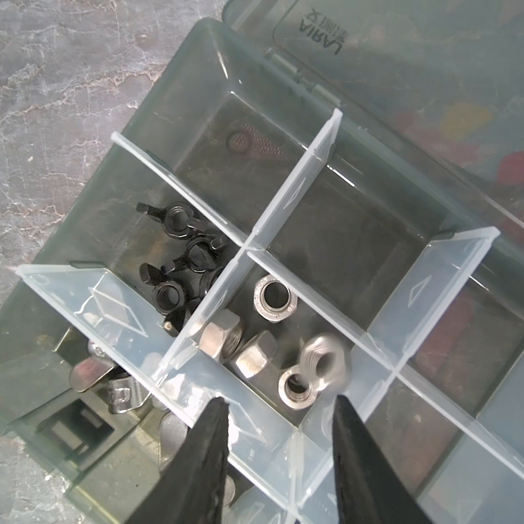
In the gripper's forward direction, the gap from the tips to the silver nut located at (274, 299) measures 0.078 meters.
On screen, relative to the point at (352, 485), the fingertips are higher.
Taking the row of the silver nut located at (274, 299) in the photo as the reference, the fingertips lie below it.
